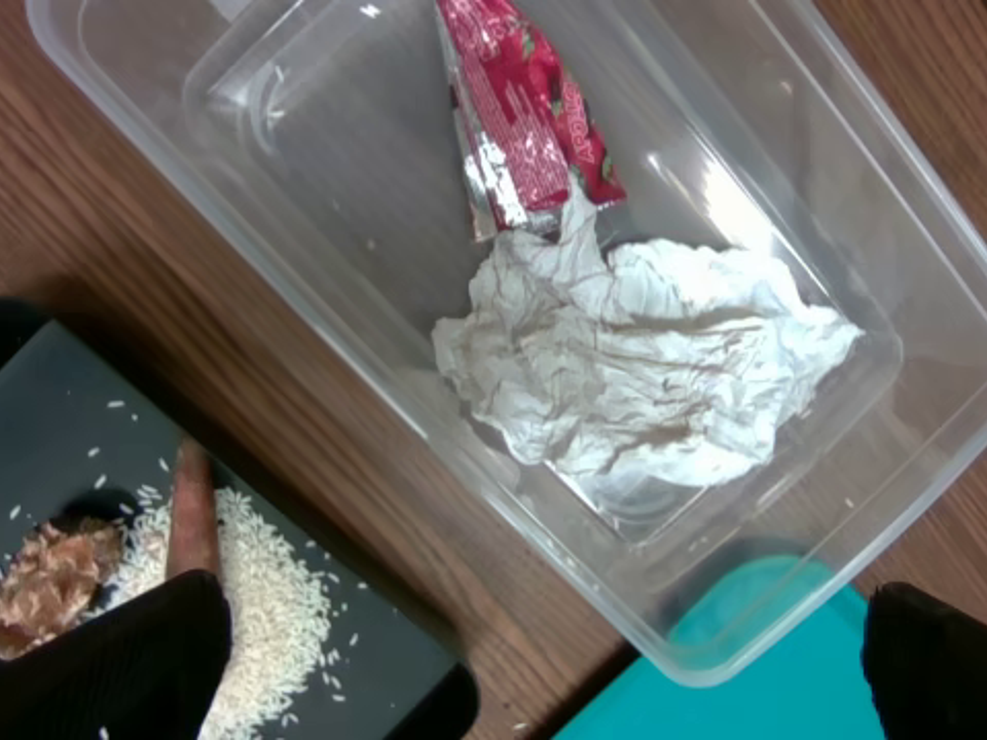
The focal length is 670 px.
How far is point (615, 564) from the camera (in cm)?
33.5
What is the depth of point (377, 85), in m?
0.293
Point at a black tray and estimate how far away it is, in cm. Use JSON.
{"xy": [1, 414], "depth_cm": 29.2}
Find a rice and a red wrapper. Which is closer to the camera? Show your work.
Rice: at (270, 584), depth ≈ 31.6 cm
Red wrapper: at (531, 140), depth ≈ 27.0 cm
Compare the depths: 27.0 < 31.6
Answer: red wrapper
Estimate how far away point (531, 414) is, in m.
0.283
